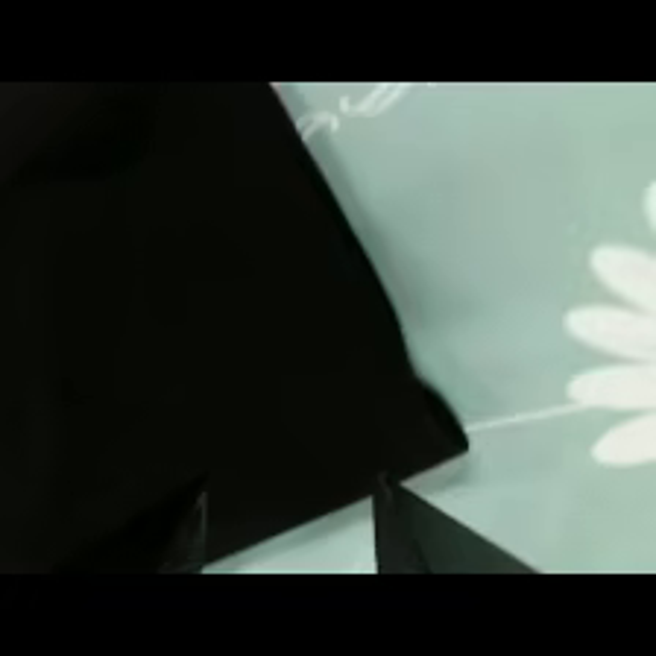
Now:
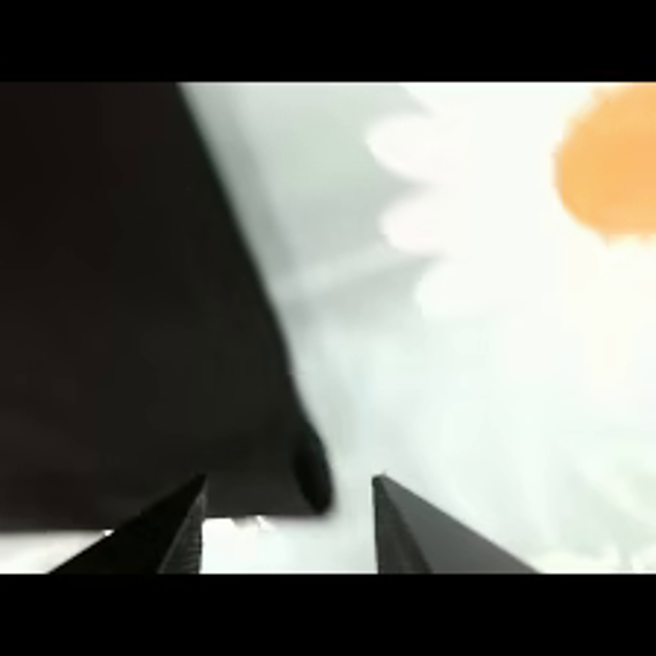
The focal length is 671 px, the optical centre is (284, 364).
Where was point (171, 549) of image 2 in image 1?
on the gripper
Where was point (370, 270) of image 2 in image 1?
[548, 420]
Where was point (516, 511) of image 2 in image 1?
out of view
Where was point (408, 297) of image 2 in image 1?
[579, 449]
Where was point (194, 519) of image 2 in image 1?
on the gripper
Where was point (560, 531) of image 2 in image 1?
out of view
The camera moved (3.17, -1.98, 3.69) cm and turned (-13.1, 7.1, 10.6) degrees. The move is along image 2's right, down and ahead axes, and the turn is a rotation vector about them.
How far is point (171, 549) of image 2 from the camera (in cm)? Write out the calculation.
Same point in image 1: it moves with the camera, so can't triangulate
Depth by eye ~ 15.1 cm
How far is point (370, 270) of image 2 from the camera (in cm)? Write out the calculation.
Same point in image 1: (548, 420)
Lens distortion: small
With the camera's turn undone = (548, 420) rotated by (13.1, -7.1, -10.6) degrees = (451, 226)
Shift in x = 451 - 370 = 81 px
Pixels from centre = 451 - 284 = 167 px
Depth = (focal length * move right - pixels from centre * move ahead) / shift = (671 * 3.17 - 167 * 3.69) / 81 = (2127.07 - 616.23) / 81 = 1510.84 / 81 = 18.7 cm
